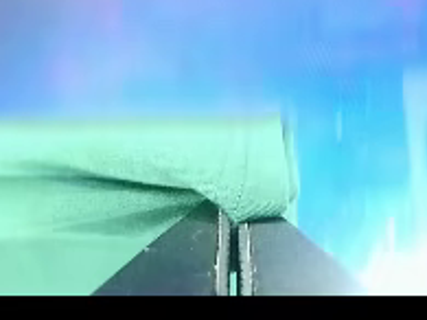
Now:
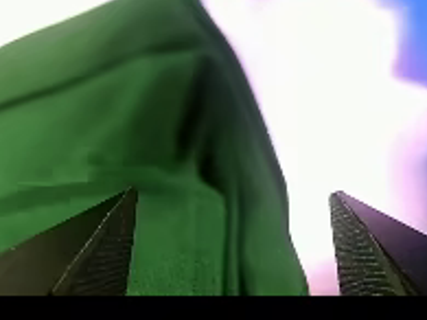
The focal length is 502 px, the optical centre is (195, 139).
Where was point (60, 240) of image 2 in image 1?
on the gripper
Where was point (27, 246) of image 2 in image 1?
on the gripper
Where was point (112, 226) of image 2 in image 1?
on the gripper
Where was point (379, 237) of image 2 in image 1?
on the gripper
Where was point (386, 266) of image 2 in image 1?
on the gripper
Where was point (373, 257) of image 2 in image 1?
on the gripper
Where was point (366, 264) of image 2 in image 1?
on the gripper
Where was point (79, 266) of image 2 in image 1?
on the gripper
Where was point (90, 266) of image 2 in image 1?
on the gripper
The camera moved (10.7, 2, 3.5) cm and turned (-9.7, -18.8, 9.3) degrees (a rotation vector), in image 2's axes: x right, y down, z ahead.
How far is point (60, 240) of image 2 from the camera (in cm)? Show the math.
In image 1: it moves with the camera, so can't triangulate
Estimated depth ~ 12.9 cm
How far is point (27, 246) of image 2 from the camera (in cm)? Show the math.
In image 1: it moves with the camera, so can't triangulate
Estimated depth ~ 12.5 cm
